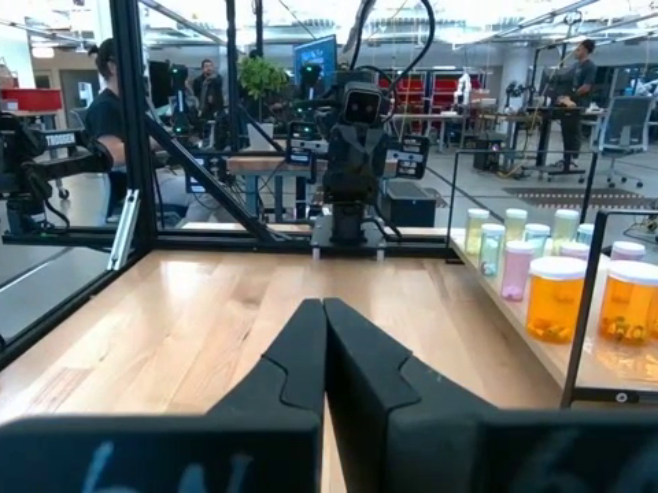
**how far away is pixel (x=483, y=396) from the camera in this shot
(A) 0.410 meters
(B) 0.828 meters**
A

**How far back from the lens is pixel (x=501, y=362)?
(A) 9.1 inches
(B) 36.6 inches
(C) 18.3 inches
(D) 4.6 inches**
C

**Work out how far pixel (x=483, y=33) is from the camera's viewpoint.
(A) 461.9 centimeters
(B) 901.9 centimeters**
A

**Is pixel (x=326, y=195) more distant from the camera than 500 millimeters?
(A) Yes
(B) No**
A

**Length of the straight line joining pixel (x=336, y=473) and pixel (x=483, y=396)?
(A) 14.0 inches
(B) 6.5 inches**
B

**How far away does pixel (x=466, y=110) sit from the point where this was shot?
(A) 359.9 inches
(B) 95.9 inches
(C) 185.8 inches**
C

